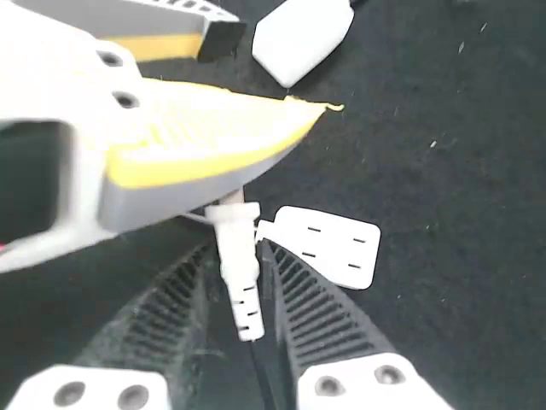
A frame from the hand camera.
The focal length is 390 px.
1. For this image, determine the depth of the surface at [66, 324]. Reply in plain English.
I'd estimate 17.7cm.
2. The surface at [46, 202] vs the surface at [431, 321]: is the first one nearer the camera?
Yes.
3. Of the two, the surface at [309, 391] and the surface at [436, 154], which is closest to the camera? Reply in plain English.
The surface at [309, 391] is closer.
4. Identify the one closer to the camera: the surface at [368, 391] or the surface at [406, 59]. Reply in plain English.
The closer one is the surface at [368, 391].
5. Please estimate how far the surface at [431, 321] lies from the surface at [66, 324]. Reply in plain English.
It comes to 17.2cm.
